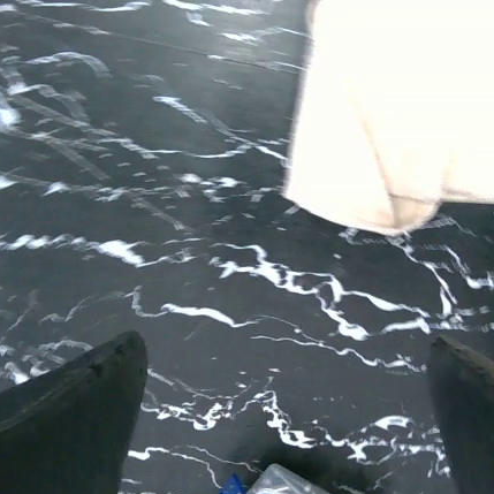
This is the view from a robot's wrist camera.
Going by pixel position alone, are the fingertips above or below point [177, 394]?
above
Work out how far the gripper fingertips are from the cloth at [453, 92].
187 mm
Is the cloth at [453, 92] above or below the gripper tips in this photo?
above
